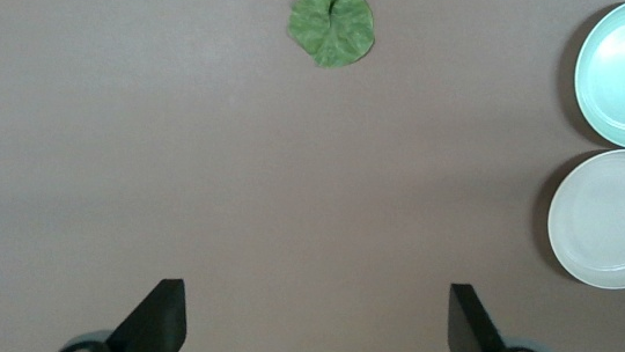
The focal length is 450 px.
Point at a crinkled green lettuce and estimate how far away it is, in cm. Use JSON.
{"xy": [331, 21], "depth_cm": 59.1}
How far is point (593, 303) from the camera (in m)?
0.650
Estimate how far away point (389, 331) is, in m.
0.660
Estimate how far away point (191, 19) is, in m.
0.598
